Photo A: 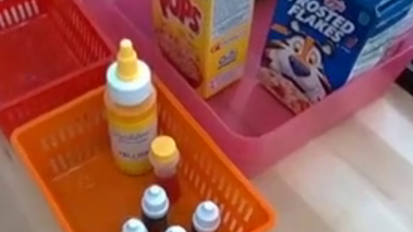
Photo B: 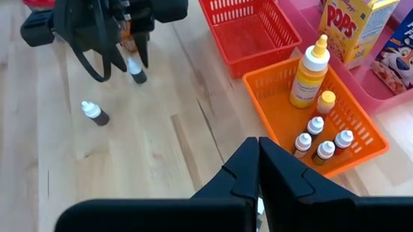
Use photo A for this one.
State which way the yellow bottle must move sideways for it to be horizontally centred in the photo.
right
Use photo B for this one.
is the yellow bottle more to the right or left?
right
